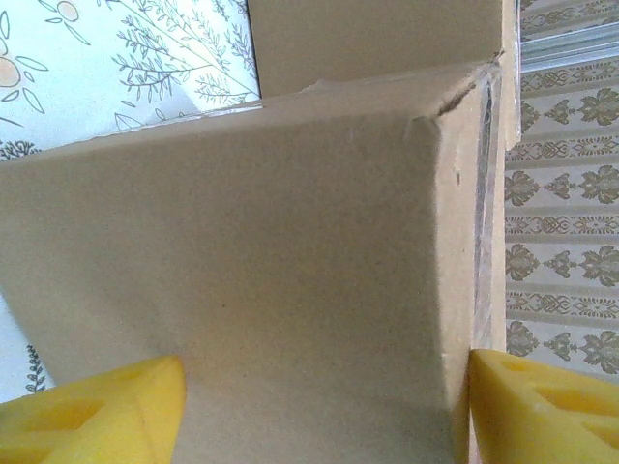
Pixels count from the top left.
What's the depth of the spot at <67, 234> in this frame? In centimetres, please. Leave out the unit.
10.0
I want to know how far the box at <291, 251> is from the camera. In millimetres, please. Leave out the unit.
68
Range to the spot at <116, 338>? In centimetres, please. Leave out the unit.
10.9
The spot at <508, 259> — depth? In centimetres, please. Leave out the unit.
70.2
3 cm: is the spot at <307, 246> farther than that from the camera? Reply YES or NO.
YES
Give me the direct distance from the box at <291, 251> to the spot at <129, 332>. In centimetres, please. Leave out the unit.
6.3
